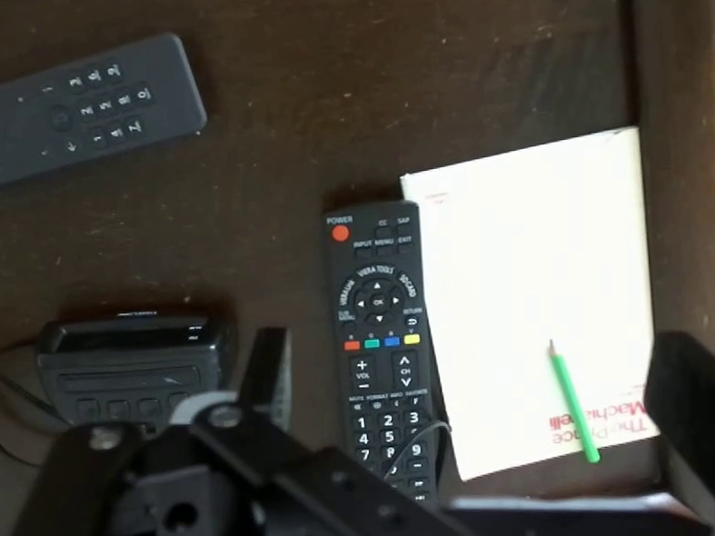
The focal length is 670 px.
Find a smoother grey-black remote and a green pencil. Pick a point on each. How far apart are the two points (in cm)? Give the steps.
Smoother grey-black remote: pixel (28, 124), depth ~ 32.8 cm
Green pencil: pixel (575, 405), depth ~ 38.0 cm
Difference in the image plane ~ 32.4 cm
Depth difference = 38.0 - 32.8 = 5.2 cm
Distance = sqrt(difference in the image plane**2 + depth difference**2) = sqrt(32.4**2 + 5.2**2) = 32.8 cm
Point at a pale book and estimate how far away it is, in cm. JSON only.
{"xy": [535, 274], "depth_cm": 36.3}
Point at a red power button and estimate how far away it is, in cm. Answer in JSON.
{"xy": [342, 233], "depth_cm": 33.6}
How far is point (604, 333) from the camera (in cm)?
37.3
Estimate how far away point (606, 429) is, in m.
0.393
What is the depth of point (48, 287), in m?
0.364
